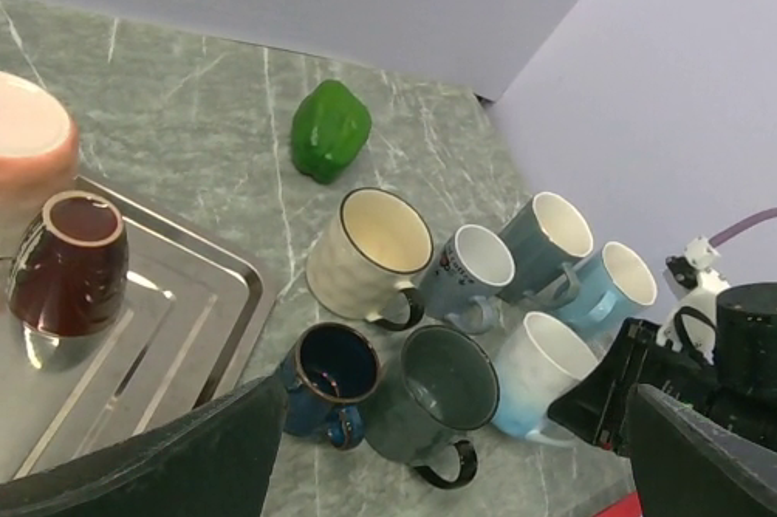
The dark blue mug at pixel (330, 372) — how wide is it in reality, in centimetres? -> 6.6 centimetres
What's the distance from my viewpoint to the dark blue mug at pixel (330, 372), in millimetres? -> 467 millimetres
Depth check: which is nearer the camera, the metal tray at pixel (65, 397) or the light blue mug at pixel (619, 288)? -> the metal tray
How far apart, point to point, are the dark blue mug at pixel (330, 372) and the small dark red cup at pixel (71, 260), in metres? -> 0.185 metres
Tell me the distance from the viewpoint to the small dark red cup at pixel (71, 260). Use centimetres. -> 35.3 centimetres
